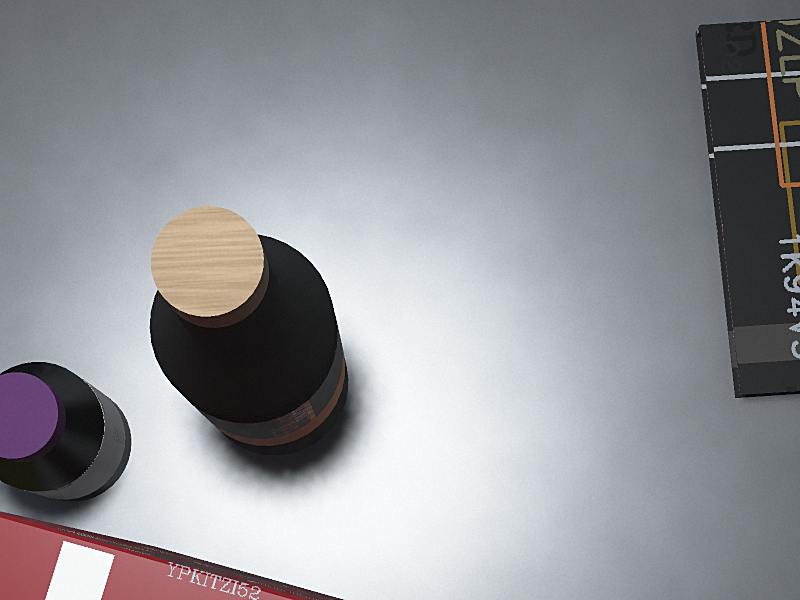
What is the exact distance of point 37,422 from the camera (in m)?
0.532

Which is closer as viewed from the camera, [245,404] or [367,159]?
[245,404]

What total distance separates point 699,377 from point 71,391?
0.836ft

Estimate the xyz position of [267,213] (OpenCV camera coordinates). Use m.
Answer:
(-0.056, -0.036, 0.649)

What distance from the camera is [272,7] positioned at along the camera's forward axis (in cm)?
66.7

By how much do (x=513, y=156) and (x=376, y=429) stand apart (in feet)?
0.425

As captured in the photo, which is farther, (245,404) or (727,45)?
(727,45)

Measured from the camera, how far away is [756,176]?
641mm

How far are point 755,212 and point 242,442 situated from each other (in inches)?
9.09

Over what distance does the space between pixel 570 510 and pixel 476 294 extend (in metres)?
0.097

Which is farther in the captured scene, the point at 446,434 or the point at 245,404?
the point at 446,434

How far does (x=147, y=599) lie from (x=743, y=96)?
1.303ft

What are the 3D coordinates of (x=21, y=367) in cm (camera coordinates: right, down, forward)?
(-13.8, 2.5, 56.2)

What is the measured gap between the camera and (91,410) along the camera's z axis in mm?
560

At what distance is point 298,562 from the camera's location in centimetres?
62.1

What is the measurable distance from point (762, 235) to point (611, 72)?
0.313ft

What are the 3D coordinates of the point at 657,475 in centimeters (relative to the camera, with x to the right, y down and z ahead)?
(10.5, 7.1, 62.8)

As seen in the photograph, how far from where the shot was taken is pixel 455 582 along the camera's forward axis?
620 millimetres

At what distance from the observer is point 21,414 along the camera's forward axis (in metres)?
0.532

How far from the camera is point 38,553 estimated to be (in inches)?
13.45

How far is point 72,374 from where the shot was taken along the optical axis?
0.565m
